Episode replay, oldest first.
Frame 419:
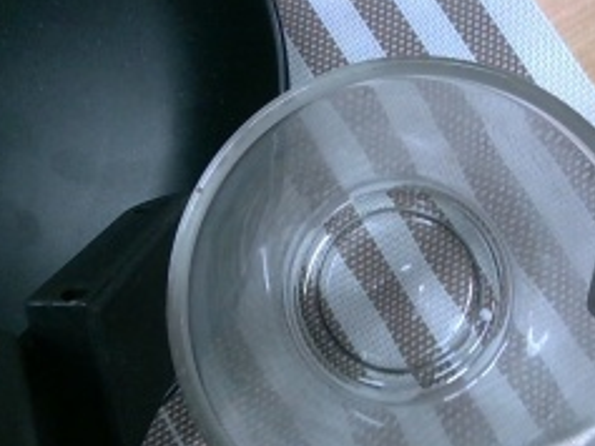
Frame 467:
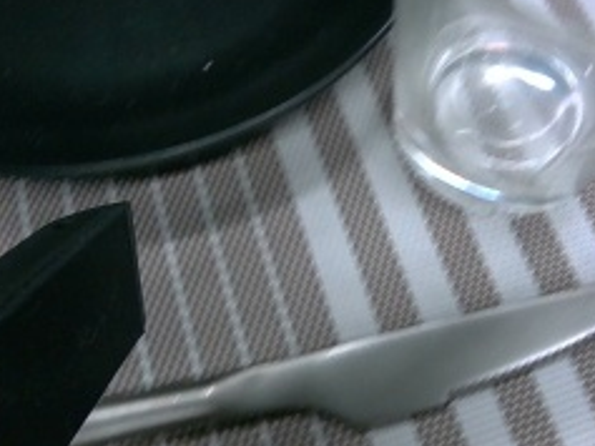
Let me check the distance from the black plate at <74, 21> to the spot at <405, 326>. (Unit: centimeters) 14.0 centimetres.
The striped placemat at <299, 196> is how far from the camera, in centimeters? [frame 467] 16.1 centimetres.
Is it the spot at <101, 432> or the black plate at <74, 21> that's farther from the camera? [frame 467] The black plate at <74, 21>.
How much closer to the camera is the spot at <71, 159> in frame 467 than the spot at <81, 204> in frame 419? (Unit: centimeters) 2.8 centimetres.
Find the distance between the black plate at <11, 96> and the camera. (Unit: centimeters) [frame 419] 17.8 centimetres.
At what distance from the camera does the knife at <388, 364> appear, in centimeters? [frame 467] 13.9 centimetres.
